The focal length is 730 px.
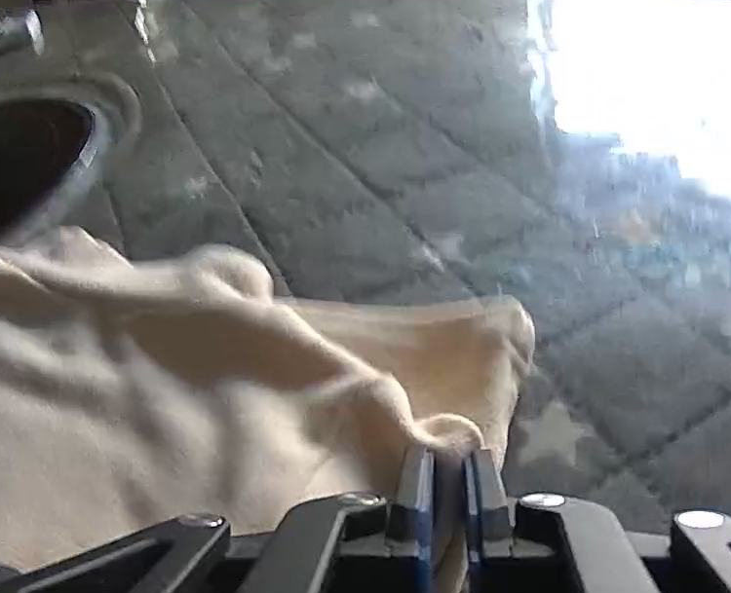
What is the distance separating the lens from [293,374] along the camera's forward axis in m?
0.185

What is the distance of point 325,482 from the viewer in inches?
6.41

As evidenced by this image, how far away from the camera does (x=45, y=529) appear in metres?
0.160

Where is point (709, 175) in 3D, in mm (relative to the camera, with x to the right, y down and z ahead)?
(154, -55, 297)

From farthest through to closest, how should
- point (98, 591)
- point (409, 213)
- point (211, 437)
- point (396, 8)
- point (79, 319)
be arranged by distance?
point (396, 8), point (409, 213), point (79, 319), point (211, 437), point (98, 591)

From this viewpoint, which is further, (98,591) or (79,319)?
(79,319)

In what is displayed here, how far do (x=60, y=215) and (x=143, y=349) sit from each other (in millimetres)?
166

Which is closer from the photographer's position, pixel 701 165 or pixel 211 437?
pixel 211 437

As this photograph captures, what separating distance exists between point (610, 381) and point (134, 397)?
0.464 feet

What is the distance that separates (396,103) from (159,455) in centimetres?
25.9

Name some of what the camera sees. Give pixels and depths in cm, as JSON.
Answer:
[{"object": "cream garment", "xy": [94, 386], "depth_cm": 20.5}]

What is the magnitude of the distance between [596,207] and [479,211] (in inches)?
1.92

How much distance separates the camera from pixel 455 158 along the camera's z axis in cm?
32.7

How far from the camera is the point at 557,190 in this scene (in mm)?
300

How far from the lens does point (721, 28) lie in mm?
442

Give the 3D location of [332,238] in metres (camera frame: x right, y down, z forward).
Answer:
(-0.013, -0.023, 0.289)

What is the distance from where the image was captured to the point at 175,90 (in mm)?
434

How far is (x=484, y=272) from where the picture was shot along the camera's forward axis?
0.263 meters
